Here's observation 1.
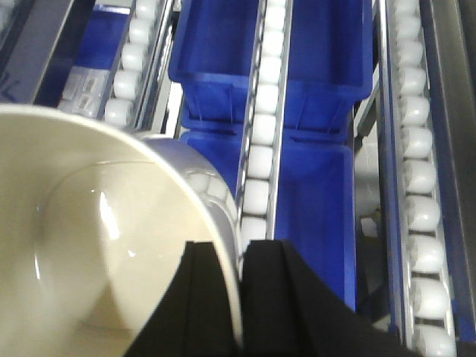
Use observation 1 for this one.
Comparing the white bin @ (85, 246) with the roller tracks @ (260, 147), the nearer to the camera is the white bin.
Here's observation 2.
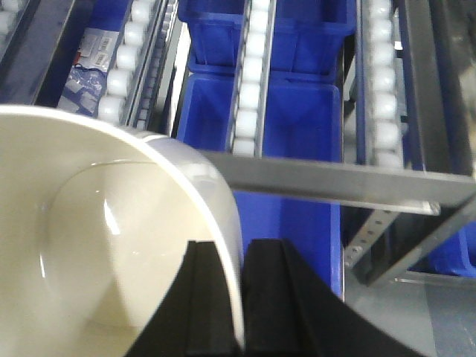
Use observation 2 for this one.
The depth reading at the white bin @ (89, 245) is 172 mm.
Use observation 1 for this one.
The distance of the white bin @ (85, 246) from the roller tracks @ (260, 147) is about 214 mm.
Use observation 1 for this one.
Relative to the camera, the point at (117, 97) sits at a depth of 375 mm.
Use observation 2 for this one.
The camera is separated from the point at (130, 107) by 425 mm.
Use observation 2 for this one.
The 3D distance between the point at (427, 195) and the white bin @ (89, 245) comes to 322 mm.
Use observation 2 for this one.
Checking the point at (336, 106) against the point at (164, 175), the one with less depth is the point at (164, 175).
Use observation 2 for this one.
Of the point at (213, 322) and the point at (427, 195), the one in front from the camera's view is the point at (213, 322).
